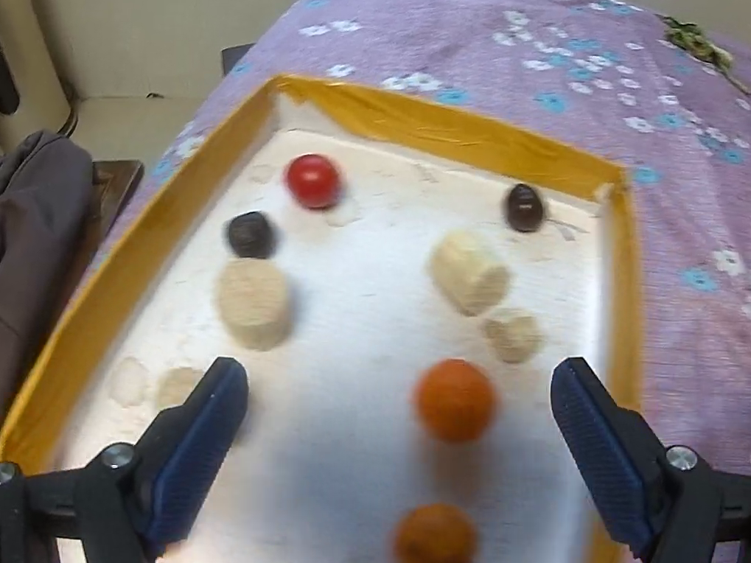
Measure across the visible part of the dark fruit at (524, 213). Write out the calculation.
Real size ≈ 2.7 cm
Opposite edges: (524, 184), (524, 232)
Size in pixels = 232 − 184 = 48 px
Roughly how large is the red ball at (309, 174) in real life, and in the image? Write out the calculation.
Real size ≈ 3.2 cm
Opposite edges: (298, 157), (330, 205)
Size in pixels = √((330 − 298)² + (205 − 157)²) = 58 px
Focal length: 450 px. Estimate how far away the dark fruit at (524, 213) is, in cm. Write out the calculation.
Distance = focal length × real size ÷ size in pixels = 450 × 2.7 ÷ 48 = 25.3 cm
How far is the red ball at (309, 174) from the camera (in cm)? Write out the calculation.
Distance = focal length × real size ÷ size in pixels = 450 × 3.2 ÷ 58 = 24.8 cm
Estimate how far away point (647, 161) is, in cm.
30.9
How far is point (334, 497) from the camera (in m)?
0.159
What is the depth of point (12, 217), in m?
0.474
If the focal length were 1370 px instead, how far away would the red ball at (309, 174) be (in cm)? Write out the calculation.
Distance = focal length × real size ÷ size in pixels = 1370 × 3.2 ÷ 58 = 75.6 cm
